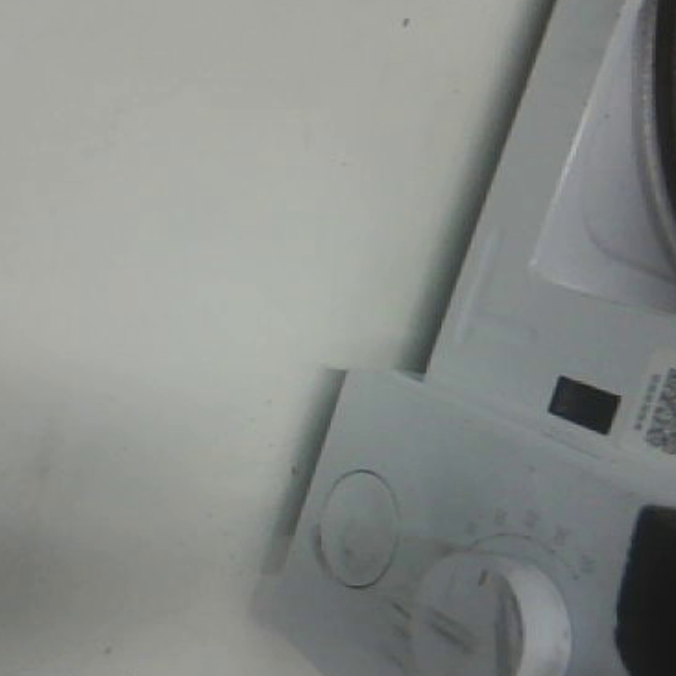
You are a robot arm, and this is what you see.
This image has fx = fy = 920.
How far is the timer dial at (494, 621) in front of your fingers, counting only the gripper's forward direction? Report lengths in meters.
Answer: 0.080 m
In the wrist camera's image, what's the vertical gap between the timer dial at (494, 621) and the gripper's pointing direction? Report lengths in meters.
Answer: down by 0.070 m
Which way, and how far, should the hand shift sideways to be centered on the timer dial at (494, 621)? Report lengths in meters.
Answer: right by 0.058 m
